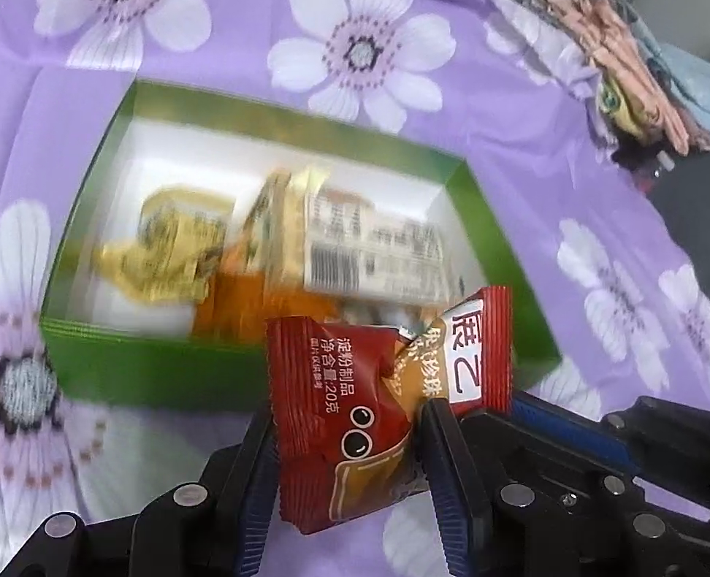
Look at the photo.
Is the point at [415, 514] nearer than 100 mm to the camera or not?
no
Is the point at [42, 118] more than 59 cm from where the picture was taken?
no
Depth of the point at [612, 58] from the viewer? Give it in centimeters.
Somewhere near 59.8 cm.
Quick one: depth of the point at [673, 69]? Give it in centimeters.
Maybe 63.2 cm.
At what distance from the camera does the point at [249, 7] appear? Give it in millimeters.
About 416 mm from the camera.
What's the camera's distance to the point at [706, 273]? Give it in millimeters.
617 mm, roughly.
